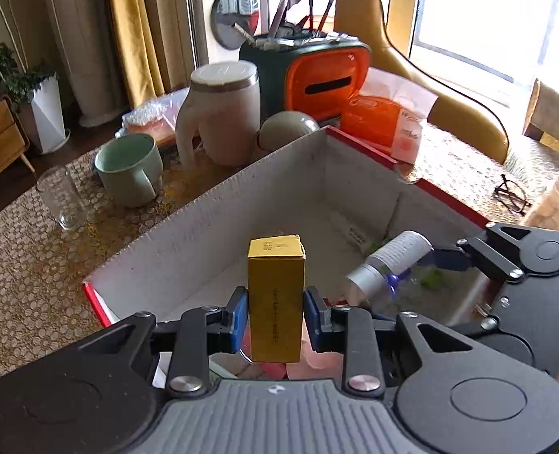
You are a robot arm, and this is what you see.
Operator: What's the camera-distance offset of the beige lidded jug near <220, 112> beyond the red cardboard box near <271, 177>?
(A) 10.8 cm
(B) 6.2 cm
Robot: (B) 6.2 cm
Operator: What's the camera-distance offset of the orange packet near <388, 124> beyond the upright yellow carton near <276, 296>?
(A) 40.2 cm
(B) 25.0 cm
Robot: (B) 25.0 cm
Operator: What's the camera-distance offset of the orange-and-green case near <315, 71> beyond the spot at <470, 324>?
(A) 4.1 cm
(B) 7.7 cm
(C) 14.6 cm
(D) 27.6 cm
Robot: (D) 27.6 cm
